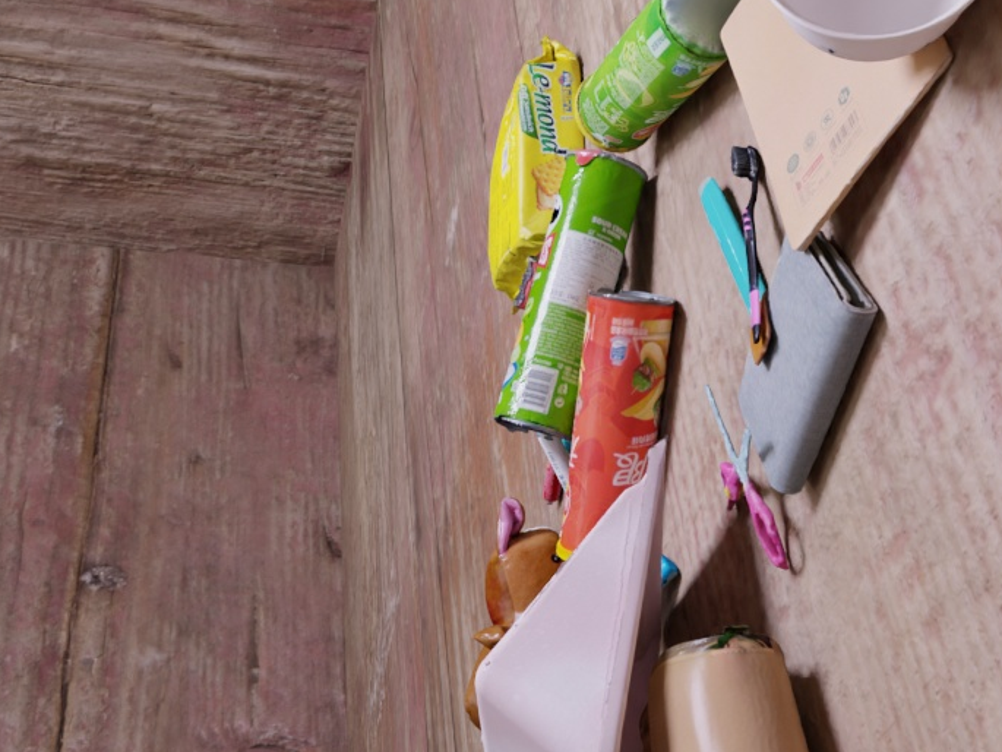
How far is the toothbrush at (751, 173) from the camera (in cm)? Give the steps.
Opposite edges: (746, 145), (752, 358)
True size across the view ≈ 13.5 cm
Apparent size = √((752 - 746)² + (358 - 145)²) = 213 px
Focal length ≈ 1340 px
Depth = focal length × true size / apparent size = 1340 × 13.5 / 213 = 84.9 cm
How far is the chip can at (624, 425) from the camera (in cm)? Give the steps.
Opposite edges: (604, 294), (569, 558)
True size across the view ≈ 20.9 cm
Apparent size = √((604 - 569)² + (558 - 294)²) = 266 px
Depth = focal length × true size / apparent size = 1340 × 20.9 / 266 = 105.3 cm
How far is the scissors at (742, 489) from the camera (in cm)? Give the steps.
Opposite edges: (709, 387), (767, 559)
True size across the view ≈ 11.4 cm
Apparent size = √((767 - 709)² + (559 - 387)²) = 182 px
Depth = focal length × true size / apparent size = 1340 × 11.4 / 182 = 83.9 cm
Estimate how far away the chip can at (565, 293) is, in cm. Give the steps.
Opposite edges: (616, 154), (526, 430)
True size across the view ≈ 23.8 cm
Apparent size = √((616 - 526)² + (430 - 154)²) = 290 px
Depth = focal length × true size / apparent size = 1340 × 23.8 / 290 = 110.0 cm
